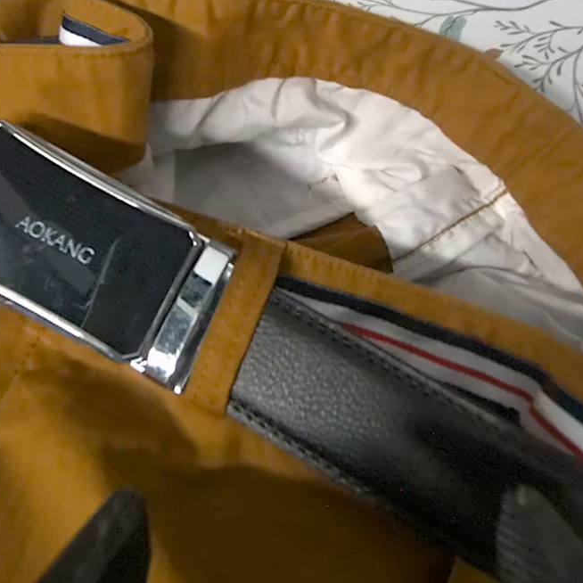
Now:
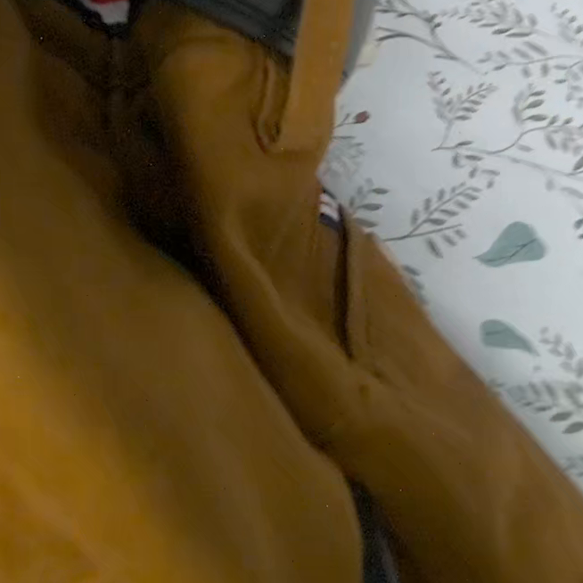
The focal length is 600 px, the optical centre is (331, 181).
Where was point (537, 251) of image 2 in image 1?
out of view
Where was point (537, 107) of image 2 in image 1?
out of view
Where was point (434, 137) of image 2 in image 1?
out of view
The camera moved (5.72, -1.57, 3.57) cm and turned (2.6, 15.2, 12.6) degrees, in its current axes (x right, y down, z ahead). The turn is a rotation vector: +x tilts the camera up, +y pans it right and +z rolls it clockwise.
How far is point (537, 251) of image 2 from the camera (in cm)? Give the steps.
Match in image 1: out of view, so can't triangulate
Estimated depth ~ 26.1 cm
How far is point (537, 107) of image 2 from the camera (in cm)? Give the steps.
Match in image 1: out of view, so can't triangulate
Estimated depth ~ 30.4 cm
